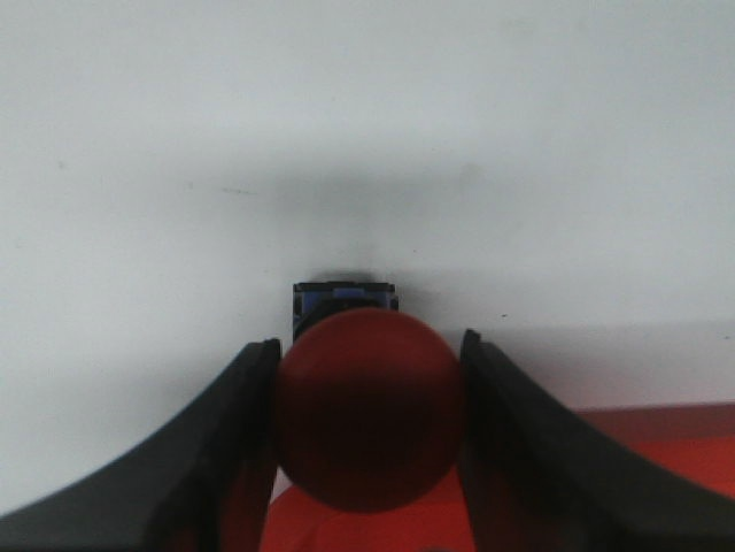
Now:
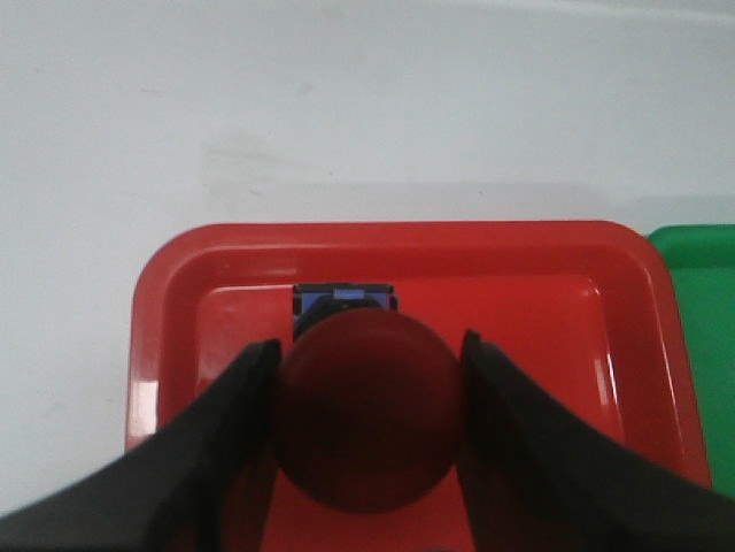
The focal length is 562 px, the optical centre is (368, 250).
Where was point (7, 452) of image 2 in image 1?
out of view
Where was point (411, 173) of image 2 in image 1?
[634, 316]
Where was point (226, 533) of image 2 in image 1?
on the gripper
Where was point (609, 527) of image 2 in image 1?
on the gripper
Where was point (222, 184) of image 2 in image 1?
hidden
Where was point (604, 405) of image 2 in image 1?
out of view
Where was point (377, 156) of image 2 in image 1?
[584, 291]
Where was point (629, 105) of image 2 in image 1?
out of view
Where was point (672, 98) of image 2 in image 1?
out of view
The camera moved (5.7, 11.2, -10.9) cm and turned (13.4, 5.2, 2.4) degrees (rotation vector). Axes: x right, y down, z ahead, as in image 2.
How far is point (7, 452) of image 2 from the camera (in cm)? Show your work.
Same point in image 1: out of view, so can't triangulate
Depth ≈ 24.1 cm
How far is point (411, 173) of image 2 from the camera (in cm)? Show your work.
Same point in image 1: (634, 316)
Lens distortion: small
Without the rotation = (634, 316) rotated by (-13.4, -5.2, -2.4) degrees = (591, 440)
Parallax in y = 440 − 173 = 267 px
Pixels from centre = 440 − 250 = 190 px
Depth = (focal length × move down − pixels from centre × move ahead) / parallax = (562 × 11.2 − 190 × (-10.9)) / 267 = (6294.4 − (-2071)) / 267 = 8365.4 / 267 = 31.3 cm
